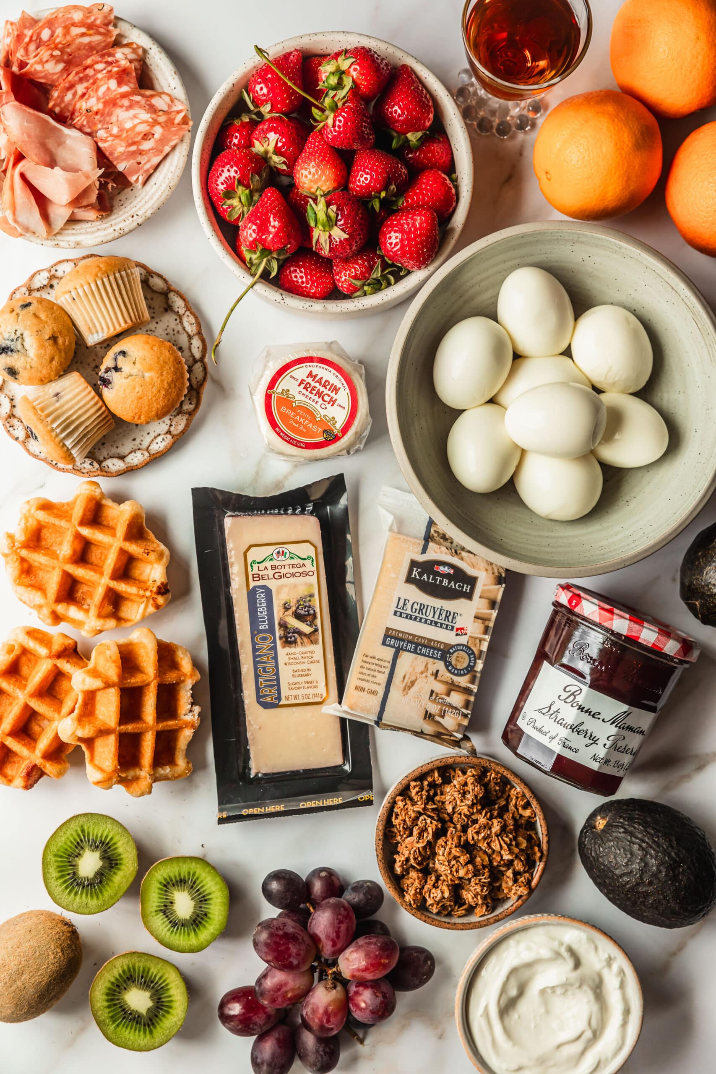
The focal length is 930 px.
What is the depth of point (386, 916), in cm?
55.9
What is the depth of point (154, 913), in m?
0.54
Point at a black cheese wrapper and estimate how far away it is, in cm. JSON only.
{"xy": [227, 662], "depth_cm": 55.4}
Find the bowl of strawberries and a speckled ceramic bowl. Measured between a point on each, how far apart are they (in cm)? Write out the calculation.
Bowl of strawberries: pixel (332, 173), depth ≈ 47.1 cm
Speckled ceramic bowl: pixel (230, 105), depth ≈ 49.8 cm
Offset in the image plane ≈ 7.3 cm
Depth offset = 49.8 - 47.1 = 2.7 cm
Total distance = sqrt(offset in the image plane^2 + depth offset^2) = sqrt(7.3^2 + 2.7^2) = 7.8 cm
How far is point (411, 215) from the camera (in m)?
0.47
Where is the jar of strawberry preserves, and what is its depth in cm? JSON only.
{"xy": [595, 689], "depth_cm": 48.8}
